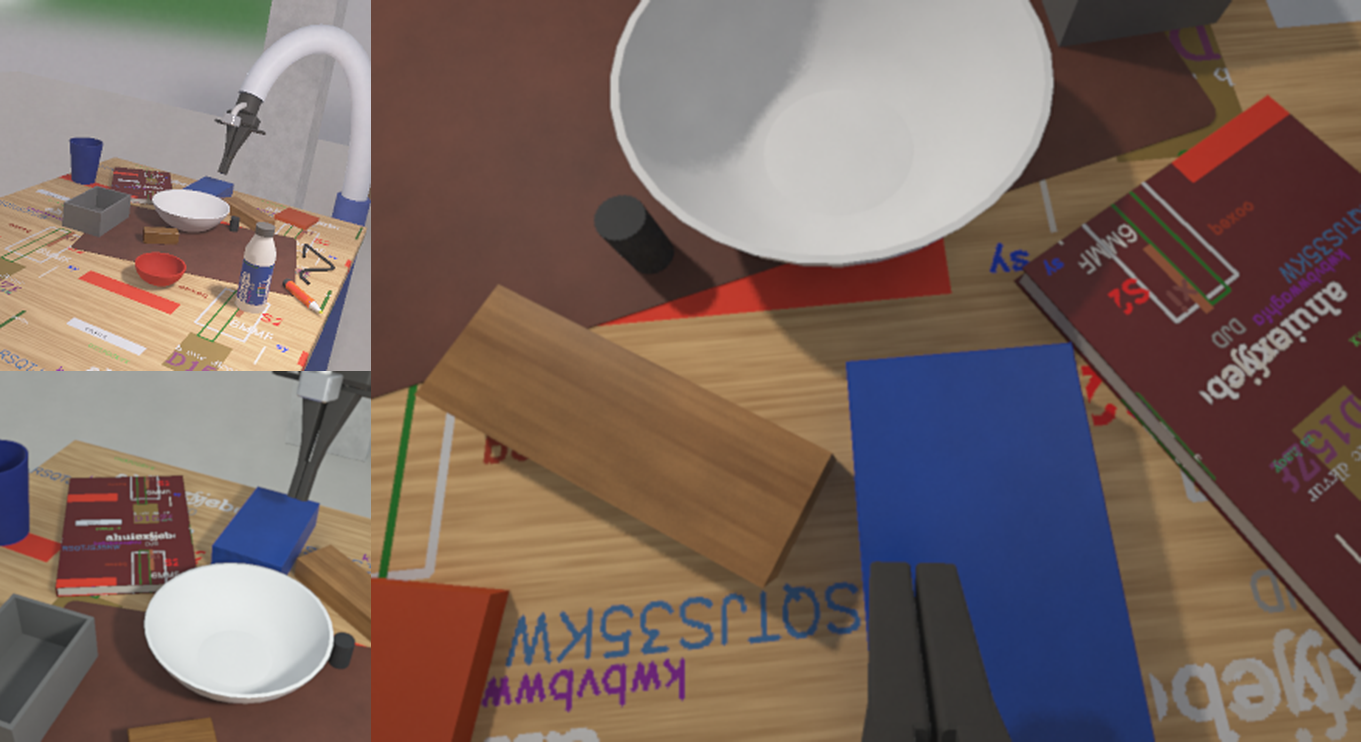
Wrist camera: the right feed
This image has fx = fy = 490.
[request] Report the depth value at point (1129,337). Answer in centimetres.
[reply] The depth is 19.4cm.
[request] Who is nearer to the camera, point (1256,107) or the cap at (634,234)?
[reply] It's the cap at (634,234).
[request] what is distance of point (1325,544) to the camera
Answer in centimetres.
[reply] 17.2cm, roughly.
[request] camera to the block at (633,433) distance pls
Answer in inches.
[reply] Maybe 6.8in.
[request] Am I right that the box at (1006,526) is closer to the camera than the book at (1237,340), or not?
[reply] Yes
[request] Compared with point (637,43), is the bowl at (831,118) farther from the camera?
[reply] Yes
